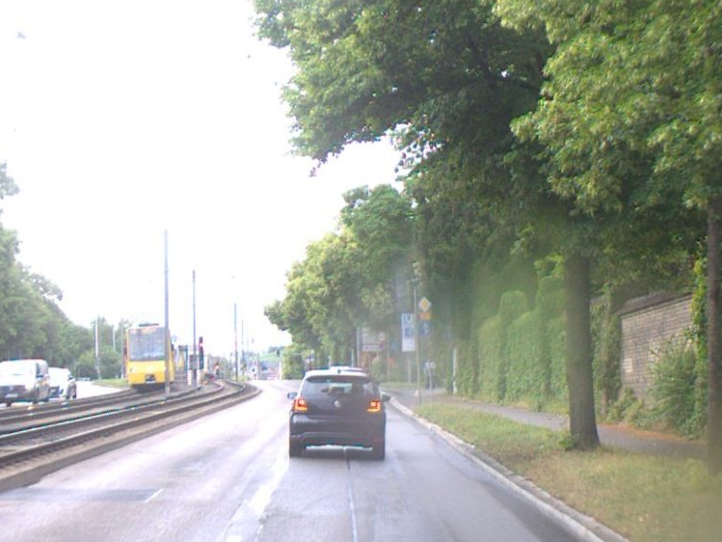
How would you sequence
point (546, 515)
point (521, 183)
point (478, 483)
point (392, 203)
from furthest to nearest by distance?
point (392, 203) > point (521, 183) > point (478, 483) > point (546, 515)

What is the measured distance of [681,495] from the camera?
14.4 metres

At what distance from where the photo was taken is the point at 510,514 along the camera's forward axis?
15556 millimetres

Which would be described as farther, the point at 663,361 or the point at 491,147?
the point at 663,361

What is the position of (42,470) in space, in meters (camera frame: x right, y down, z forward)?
(-4.36, 2.60, 21.20)

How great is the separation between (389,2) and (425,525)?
9.70m

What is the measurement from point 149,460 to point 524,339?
26.1m

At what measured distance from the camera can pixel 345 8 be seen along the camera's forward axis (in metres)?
19.5

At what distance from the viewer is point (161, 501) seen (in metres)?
16.7

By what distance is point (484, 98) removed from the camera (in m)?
21.8

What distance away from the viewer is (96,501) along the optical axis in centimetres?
1666

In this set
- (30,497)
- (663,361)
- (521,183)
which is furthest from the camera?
(663,361)

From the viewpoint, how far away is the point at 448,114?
2197 cm

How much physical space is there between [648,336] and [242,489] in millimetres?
16393

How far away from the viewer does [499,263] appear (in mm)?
60778

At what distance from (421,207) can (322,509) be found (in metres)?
48.9

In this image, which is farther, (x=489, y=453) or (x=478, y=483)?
(x=489, y=453)

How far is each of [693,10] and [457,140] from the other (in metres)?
9.12

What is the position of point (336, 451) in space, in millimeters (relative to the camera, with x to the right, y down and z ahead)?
(-408, 2866, 25728)

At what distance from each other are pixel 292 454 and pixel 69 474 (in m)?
5.48

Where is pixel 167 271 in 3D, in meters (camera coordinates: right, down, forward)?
(-8.88, 0.02, 71.40)

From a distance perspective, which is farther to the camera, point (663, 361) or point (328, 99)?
point (663, 361)

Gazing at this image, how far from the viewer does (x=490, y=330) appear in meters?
56.9
